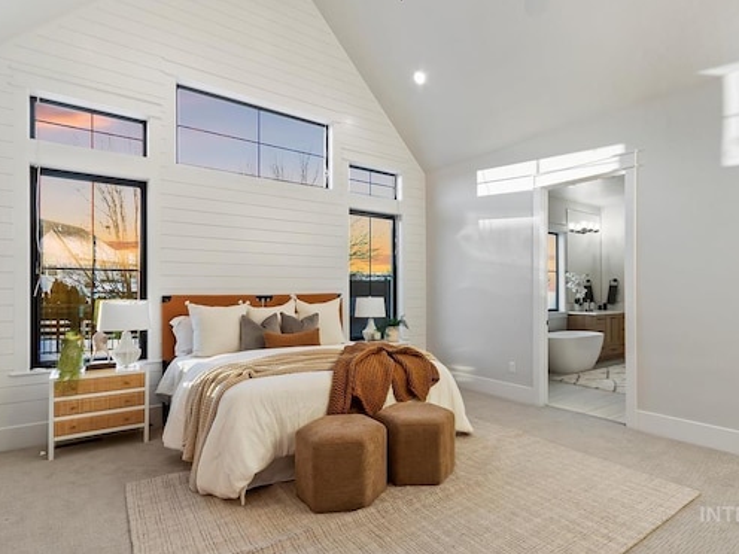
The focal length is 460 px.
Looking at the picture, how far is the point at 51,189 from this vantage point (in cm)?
410

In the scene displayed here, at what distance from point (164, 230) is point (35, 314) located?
120cm

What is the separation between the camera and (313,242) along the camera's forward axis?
17.5 feet

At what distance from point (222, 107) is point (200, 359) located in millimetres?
2694

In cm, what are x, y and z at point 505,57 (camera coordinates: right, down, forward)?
(131, -209, 427)

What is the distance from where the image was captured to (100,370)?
3842 millimetres

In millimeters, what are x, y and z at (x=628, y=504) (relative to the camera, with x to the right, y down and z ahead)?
(1474, 1293, 2482)

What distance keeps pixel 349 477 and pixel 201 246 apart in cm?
295

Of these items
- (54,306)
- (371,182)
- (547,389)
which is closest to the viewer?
(54,306)

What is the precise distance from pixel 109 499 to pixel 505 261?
13.6 feet

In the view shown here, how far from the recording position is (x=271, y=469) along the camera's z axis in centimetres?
294

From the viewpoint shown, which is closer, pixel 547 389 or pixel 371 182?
pixel 547 389

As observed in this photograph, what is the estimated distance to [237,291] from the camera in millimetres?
4836

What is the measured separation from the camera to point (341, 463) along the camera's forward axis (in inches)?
99.5

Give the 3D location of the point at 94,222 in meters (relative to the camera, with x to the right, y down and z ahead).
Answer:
(-2.41, -0.48, 4.28)

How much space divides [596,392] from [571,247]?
3026 mm

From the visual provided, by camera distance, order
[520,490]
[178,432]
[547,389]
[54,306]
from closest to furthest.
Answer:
[520,490] → [178,432] → [54,306] → [547,389]

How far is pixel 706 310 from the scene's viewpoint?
341 cm

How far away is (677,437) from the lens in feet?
11.7

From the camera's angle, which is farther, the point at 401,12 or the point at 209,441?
the point at 401,12

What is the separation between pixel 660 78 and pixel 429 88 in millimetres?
2402

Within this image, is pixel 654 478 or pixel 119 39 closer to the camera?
pixel 654 478

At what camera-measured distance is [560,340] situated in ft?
19.6
